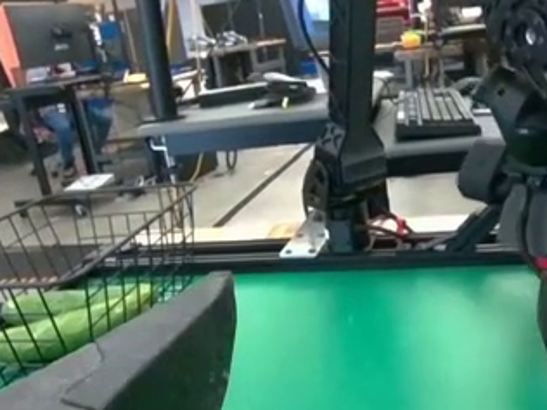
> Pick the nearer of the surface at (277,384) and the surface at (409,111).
The surface at (277,384).
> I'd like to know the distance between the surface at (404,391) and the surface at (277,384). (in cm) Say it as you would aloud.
Eleven centimetres.
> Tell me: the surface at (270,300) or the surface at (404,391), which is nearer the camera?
The surface at (404,391).
